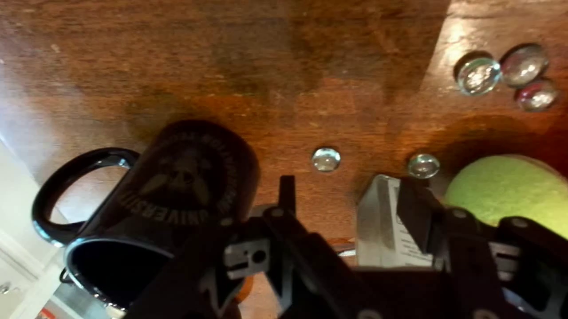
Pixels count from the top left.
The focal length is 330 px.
the yellow-green tennis ball seen at <510, 190> depth (from camera) - 157 millimetres.
sensor-to-point <518, 163> distance - 166 millimetres.
measured depth of point <246, 94> - 196 millimetres.
point <88, 300> observed depth - 1654 millimetres.
camera-to-point <85, 113> distance - 224 millimetres.
lens-to-mug seen at <191, 186> distance - 171 millimetres.
lens-to-point <397, 105> distance - 186 millimetres.
point <1, 180> z-depth - 1214 millimetres.
